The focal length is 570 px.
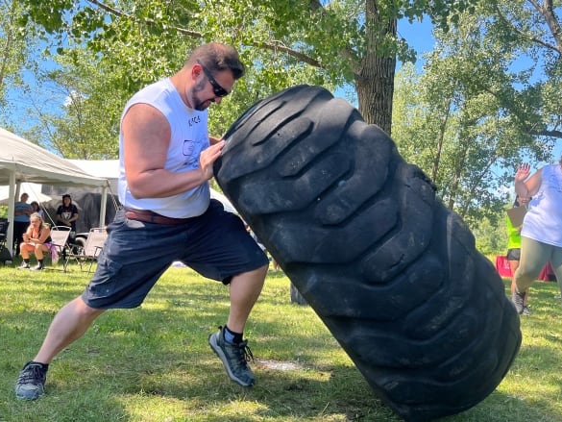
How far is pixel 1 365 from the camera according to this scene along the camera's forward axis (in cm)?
361

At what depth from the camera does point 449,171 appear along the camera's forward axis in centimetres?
3267

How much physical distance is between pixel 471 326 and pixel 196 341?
2836 millimetres

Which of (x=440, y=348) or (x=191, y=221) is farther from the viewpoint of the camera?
(x=191, y=221)

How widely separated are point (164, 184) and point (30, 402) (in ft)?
4.43

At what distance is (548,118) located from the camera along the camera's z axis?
58.8 ft

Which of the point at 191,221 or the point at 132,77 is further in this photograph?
the point at 132,77

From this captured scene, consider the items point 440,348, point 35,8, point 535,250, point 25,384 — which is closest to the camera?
point 440,348

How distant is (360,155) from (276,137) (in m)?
0.36

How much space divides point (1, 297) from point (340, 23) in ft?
19.8

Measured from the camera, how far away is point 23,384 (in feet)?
9.93

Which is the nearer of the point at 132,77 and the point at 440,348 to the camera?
the point at 440,348

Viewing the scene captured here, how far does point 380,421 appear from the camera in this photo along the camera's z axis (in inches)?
113

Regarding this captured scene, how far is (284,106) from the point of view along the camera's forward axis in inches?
99.1

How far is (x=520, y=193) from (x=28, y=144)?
38.1ft

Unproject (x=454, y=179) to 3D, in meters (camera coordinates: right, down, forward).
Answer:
(9.64, -1.76, 31.70)

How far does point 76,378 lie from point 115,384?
0.30 m

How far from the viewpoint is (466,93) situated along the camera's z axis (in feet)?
66.2

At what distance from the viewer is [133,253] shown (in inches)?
118

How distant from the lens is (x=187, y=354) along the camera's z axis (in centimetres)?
421

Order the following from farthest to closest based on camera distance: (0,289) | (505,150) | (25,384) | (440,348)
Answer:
(505,150), (0,289), (25,384), (440,348)

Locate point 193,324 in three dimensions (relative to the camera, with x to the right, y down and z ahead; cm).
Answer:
(-86, 111, 559)

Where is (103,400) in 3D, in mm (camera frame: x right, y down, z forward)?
(-936, 997, 2990)
